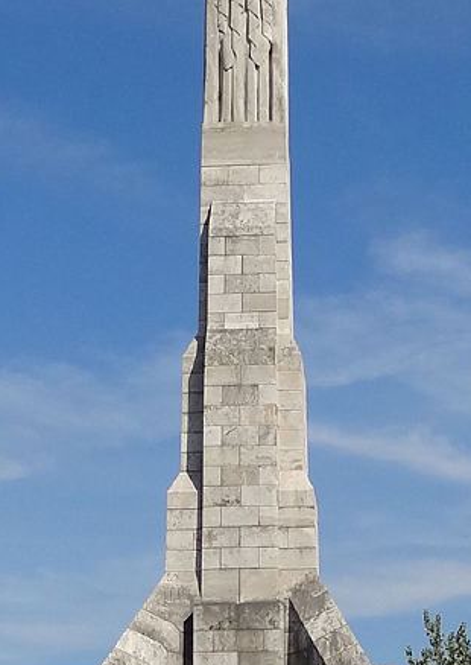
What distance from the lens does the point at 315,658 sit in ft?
57.1

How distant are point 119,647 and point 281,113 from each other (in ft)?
28.6

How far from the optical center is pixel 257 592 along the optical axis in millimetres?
18290

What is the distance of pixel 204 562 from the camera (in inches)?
731

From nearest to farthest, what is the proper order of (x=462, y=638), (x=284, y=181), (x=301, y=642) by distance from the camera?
(x=301, y=642) → (x=284, y=181) → (x=462, y=638)

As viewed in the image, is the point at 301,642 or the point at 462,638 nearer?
the point at 301,642

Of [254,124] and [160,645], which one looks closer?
[160,645]

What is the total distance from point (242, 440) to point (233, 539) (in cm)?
145

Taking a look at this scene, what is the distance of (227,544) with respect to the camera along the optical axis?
1861 centimetres

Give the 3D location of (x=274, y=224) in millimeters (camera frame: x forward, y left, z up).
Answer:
(20442, -575, 1585)

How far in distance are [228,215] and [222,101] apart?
212cm

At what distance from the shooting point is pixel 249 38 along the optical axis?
22.1 metres

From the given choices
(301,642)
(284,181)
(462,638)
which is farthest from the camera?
(462,638)

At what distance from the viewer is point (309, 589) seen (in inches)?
717

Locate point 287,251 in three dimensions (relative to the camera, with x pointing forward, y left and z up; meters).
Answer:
(20.62, -0.79, 1.19)

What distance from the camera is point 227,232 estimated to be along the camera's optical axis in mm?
20382

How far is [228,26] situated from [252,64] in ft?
2.62

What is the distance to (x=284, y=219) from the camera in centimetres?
2077

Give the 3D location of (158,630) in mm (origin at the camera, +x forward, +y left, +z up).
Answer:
(17972, 1033, -3994)

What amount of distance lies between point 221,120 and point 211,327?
3540 mm

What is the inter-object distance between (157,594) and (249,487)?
1.98m

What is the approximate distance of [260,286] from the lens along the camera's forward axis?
787 inches
